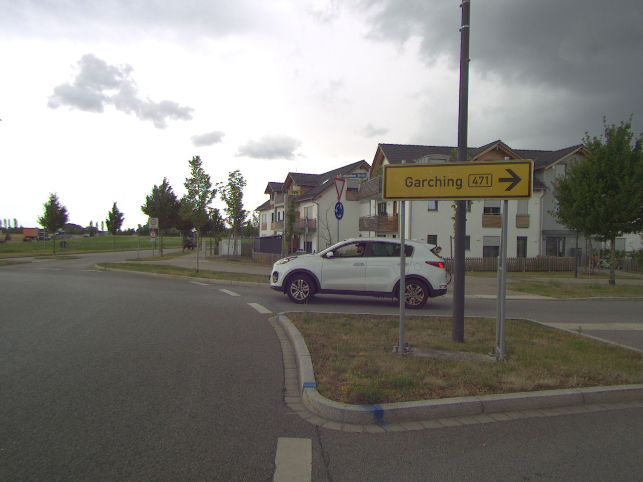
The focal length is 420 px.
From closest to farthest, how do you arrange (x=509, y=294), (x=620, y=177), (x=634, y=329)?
1. (x=634, y=329)
2. (x=509, y=294)
3. (x=620, y=177)

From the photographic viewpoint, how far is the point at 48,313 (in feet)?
23.8

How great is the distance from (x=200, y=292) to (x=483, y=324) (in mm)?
6896

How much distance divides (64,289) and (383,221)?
26609 mm

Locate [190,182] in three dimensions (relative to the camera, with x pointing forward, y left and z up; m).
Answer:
(19.43, 6.17, 2.65)

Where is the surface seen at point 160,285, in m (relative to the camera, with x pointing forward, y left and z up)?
(12.32, 4.85, -1.29)

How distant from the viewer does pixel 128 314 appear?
24.9 ft

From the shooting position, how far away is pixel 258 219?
63.5 metres

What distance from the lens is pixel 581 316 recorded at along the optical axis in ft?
29.9

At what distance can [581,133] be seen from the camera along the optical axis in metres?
4.81

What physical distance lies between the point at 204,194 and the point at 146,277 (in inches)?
214

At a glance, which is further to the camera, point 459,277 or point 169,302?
point 459,277

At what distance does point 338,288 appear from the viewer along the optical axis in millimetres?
10165

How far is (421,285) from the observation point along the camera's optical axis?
10023mm

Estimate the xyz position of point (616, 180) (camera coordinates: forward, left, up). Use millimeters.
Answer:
(17913, -12011, 2375)

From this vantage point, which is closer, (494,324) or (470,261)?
(494,324)

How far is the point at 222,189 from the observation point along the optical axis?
108ft

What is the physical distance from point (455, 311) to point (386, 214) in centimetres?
2529

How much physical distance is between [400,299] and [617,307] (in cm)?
537

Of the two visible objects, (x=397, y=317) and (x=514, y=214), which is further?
(x=514, y=214)

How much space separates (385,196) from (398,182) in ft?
0.77

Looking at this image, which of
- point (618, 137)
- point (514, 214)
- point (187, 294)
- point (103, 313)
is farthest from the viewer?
point (514, 214)

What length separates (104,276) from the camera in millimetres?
14857
